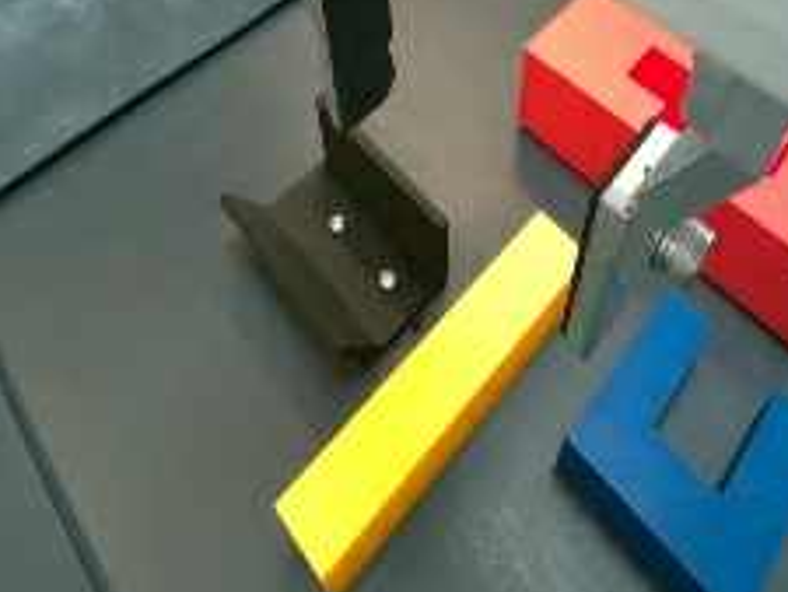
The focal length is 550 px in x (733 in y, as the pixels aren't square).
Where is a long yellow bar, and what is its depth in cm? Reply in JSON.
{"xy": [348, 499], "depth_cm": 26.0}
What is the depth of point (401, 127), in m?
0.421
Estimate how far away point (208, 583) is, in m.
0.279
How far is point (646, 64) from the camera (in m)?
0.386
